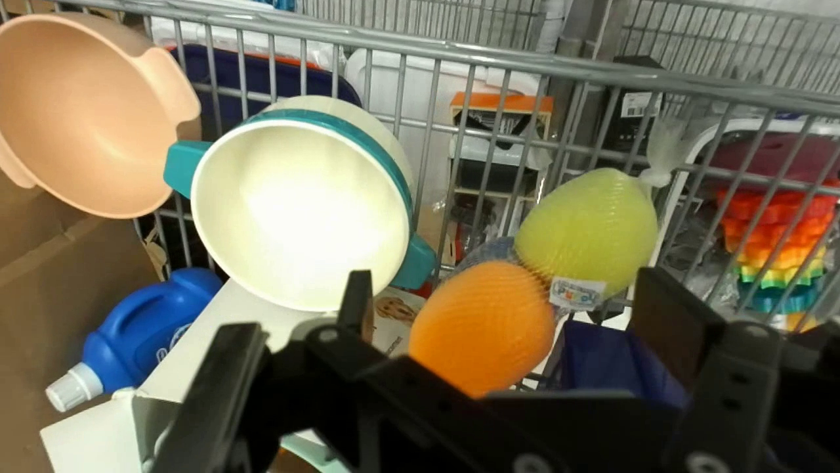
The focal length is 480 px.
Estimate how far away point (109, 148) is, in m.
0.33
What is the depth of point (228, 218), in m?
0.29
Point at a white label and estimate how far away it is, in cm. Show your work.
Position in the image: (575, 294)
Edges: (550, 291), (602, 297)
Apparent span = √((602 − 550)² + (297 − 291)²) = 52 px
Physical span ≈ 2.5 cm
Depth = focal length × physical span / apparent span = 480 × 2.5 / 52 = 23.1 cm
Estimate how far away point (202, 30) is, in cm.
30.8
